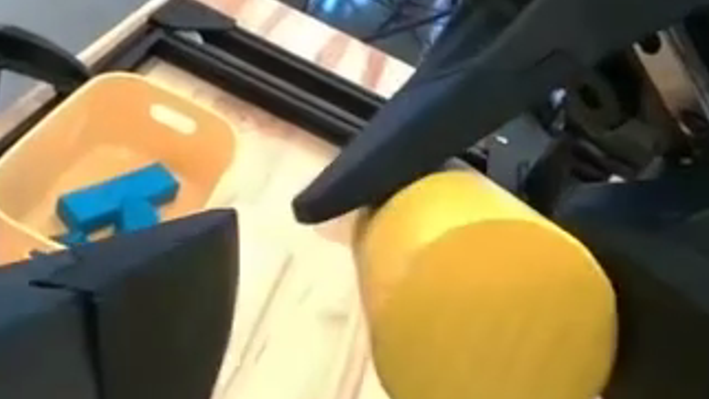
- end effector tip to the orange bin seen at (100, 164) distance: 40 centimeters.
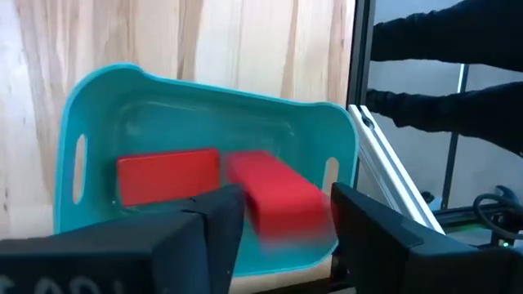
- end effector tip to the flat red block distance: 9 centimeters.
